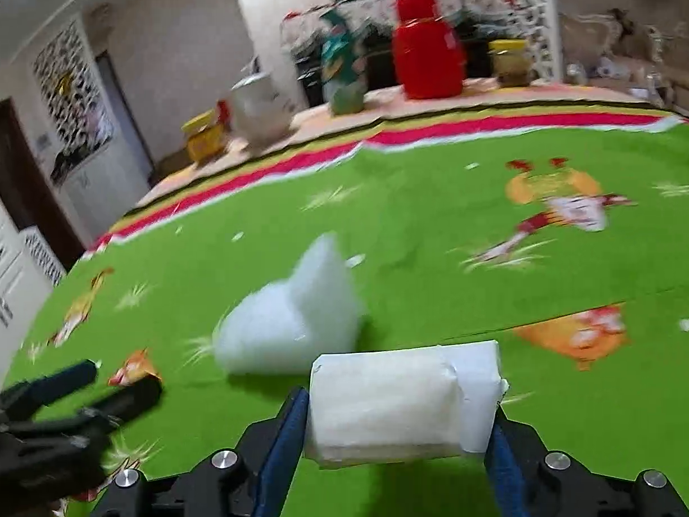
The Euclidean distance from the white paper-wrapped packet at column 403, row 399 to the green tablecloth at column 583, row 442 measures 10 cm.
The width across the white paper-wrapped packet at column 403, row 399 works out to 3 cm.
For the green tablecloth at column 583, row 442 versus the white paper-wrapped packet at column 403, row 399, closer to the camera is the white paper-wrapped packet.
